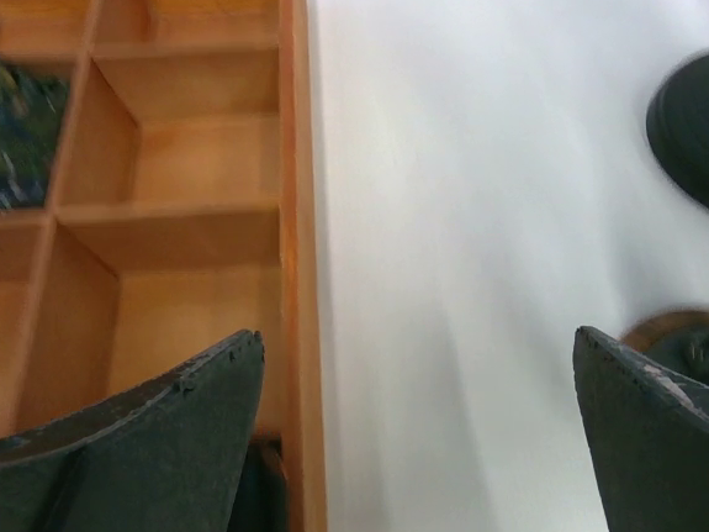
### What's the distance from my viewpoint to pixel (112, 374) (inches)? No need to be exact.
I'd estimate 9 inches.

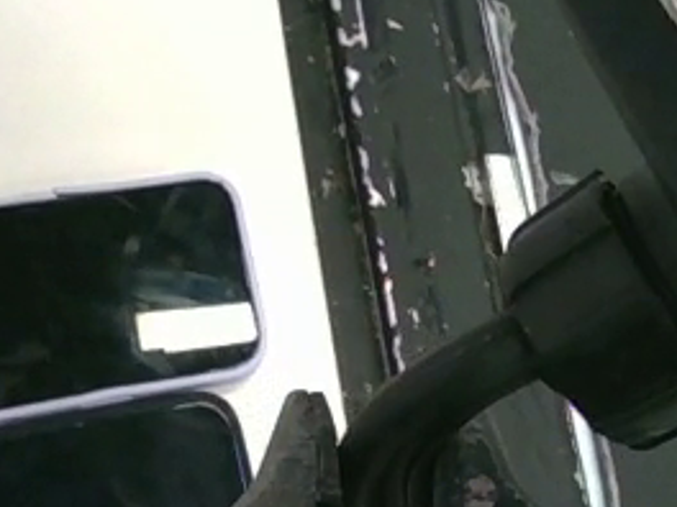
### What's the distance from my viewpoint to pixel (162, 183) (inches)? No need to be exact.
I'd estimate 16 inches.

